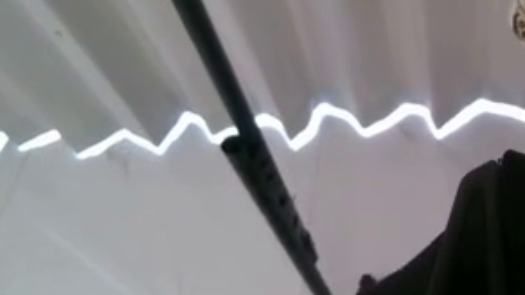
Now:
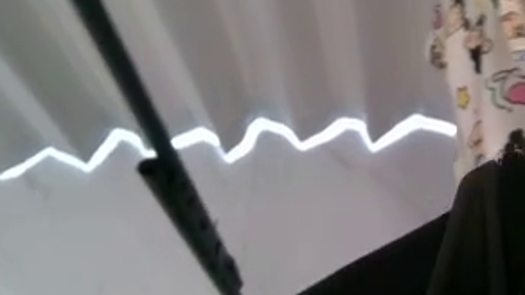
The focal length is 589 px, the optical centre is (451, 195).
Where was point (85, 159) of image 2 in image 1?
[156, 142]
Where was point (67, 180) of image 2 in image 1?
[145, 160]
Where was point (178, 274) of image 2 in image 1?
[249, 247]
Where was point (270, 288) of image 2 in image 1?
[337, 262]
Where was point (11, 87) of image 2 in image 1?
[90, 65]
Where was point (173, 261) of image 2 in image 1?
[244, 234]
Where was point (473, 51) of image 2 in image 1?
out of view
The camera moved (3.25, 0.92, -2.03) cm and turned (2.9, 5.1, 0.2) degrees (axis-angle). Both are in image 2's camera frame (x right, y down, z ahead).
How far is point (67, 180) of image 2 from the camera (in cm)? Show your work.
In image 1: (145, 160)
Lens distortion: too large to triangulate
Depth by eye: about 140.3 cm
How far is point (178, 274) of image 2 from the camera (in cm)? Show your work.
In image 1: (249, 247)
Lens distortion: small
Without the rotation = (249, 247) rotated by (-2.9, -5.1, -0.2) degrees = (187, 280)
Disparity in x = 187 - 178 = 9 px, too small to triangulate
Depth by eye: about 130.6 cm
